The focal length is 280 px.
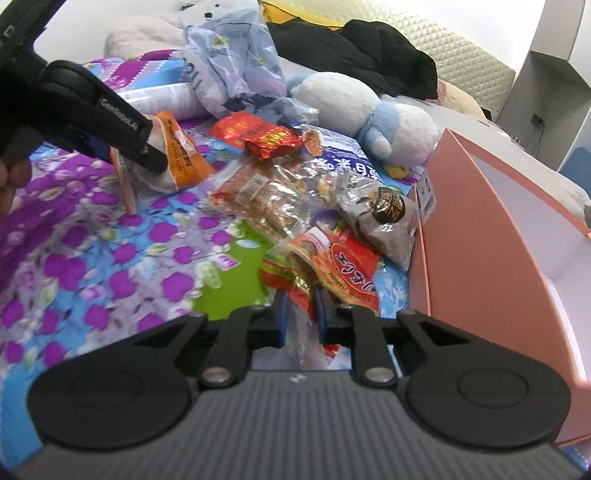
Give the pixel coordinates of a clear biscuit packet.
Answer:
(272, 199)

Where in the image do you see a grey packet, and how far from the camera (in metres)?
[384, 221], 0.234 metres

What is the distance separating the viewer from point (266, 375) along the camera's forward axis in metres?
0.058

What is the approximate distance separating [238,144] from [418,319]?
0.244 m

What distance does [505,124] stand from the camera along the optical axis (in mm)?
1473

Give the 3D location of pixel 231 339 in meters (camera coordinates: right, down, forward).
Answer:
(-0.018, 0.028, 0.074)

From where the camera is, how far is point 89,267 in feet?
0.501

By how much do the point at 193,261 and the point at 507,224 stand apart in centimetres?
20.1

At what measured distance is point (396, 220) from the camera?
0.782ft

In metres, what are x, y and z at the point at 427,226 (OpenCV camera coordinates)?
(0.125, -0.012, 0.243)

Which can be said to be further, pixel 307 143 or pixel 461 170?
pixel 307 143

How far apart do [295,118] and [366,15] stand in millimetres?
1620

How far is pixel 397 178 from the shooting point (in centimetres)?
38.8

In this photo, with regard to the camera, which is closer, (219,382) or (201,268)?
(219,382)

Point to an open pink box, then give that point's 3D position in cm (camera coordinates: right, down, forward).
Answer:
[481, 240], at (11.4, 0.2, 14.3)

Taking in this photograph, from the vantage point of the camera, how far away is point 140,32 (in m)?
0.510

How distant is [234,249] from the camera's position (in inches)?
8.19

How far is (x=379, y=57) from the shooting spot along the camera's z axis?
0.679 metres

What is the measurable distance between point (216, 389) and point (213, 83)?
0.346 metres

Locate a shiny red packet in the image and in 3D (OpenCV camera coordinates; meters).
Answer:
(256,137), at (-0.038, -0.100, 0.257)

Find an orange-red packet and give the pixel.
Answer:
(347, 274)

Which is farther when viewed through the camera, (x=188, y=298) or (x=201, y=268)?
(x=201, y=268)
